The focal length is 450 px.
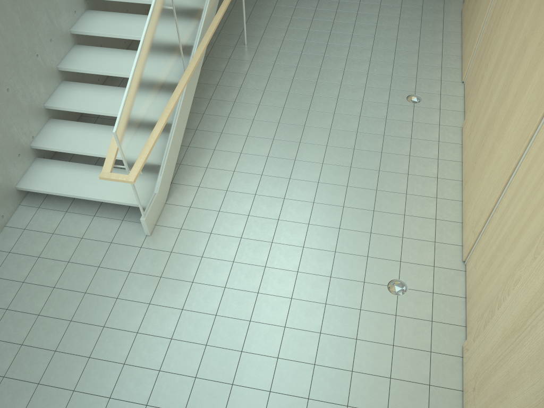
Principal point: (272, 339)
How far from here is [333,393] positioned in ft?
12.3

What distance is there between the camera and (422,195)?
4901 mm

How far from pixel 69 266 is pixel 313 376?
2.65 metres

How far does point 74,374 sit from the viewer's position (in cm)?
386

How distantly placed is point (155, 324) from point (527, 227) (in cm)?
305

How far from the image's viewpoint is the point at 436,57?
627cm

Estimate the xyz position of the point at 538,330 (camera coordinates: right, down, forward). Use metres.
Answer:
(1.52, -0.05, 2.58)

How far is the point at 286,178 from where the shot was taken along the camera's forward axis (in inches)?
199

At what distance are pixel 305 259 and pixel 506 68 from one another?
97.1 inches

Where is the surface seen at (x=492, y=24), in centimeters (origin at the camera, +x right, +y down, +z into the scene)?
(244, -348, 499)

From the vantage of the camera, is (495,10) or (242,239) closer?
(242,239)

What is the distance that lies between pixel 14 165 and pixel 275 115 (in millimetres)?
3063

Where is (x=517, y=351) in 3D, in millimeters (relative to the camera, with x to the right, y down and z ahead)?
(1529, 77, 2815)

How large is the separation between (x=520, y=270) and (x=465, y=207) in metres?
1.93

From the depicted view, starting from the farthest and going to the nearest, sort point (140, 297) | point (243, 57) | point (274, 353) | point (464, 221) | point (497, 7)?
1. point (243, 57)
2. point (497, 7)
3. point (464, 221)
4. point (140, 297)
5. point (274, 353)

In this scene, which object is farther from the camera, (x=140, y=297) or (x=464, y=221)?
(x=464, y=221)

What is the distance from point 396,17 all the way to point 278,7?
1.82 meters

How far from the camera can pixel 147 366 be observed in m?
3.89

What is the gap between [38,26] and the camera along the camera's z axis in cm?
474

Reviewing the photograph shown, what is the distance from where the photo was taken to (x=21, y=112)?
186 inches

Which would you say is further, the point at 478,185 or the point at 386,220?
the point at 386,220

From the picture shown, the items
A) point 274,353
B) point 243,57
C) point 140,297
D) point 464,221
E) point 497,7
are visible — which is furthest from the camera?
point 243,57

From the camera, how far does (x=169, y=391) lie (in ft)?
12.4
